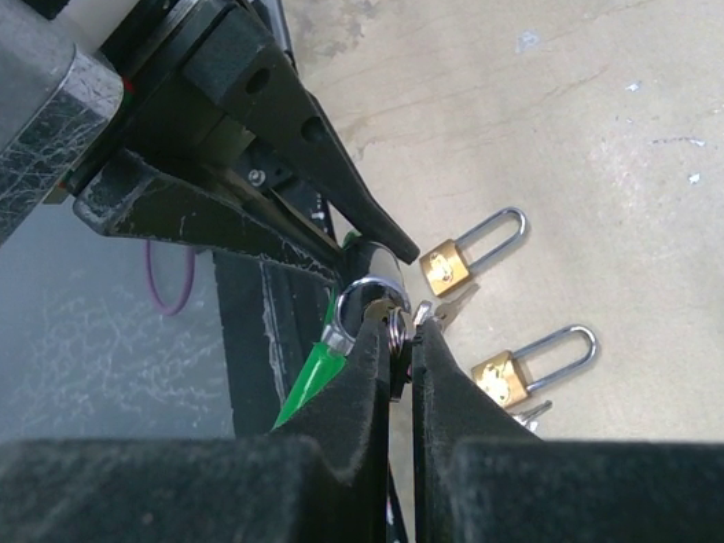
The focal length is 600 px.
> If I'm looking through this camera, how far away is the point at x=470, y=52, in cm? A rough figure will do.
42 cm
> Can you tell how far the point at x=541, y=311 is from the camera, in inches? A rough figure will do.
14 in
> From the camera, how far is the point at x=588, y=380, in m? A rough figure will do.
0.32 m
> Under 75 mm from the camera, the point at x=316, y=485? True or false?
true
